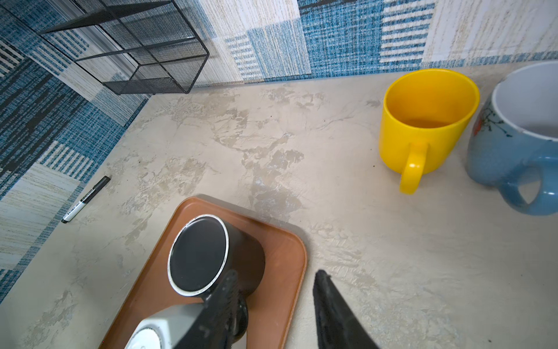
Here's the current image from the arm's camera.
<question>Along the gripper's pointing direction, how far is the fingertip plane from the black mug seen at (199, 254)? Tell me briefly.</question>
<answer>9.2 centimetres forward.</answer>
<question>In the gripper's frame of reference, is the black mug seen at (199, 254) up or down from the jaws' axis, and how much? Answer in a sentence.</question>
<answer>It's 8.4 centimetres down in the gripper's frame.</answer>
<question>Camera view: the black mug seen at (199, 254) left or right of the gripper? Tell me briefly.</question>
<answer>Left, as far as I can tell.</answer>
